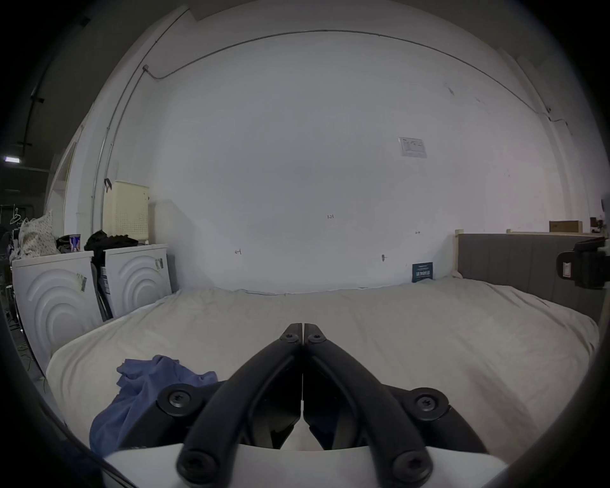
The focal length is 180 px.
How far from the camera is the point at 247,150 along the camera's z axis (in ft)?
3.861

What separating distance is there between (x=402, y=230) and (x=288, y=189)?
82.3 centimetres

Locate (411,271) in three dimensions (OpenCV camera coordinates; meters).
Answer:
(0.749, 0.185, 1.126)

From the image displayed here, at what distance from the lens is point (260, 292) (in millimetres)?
1082

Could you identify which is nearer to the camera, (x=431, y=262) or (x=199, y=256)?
(x=431, y=262)

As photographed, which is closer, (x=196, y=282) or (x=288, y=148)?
(x=288, y=148)

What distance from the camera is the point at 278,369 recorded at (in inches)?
2.52

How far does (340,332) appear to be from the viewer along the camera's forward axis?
57.2 cm

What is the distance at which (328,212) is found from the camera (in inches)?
45.57

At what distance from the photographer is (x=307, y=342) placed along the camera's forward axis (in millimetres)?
85

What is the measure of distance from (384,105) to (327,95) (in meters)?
0.458

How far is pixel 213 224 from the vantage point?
1227 mm

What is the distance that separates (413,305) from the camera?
2.286 feet

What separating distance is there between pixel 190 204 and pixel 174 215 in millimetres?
207

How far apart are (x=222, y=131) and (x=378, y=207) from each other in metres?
1.348

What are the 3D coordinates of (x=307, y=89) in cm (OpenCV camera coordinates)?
(1.3, -125.6, 110.8)

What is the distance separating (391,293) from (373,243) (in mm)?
365

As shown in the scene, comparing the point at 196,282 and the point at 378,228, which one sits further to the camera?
the point at 196,282

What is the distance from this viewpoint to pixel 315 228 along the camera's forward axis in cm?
116.9

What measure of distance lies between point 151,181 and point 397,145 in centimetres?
217.6

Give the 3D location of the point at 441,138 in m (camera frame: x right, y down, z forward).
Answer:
(1.127, -0.883, 1.048)
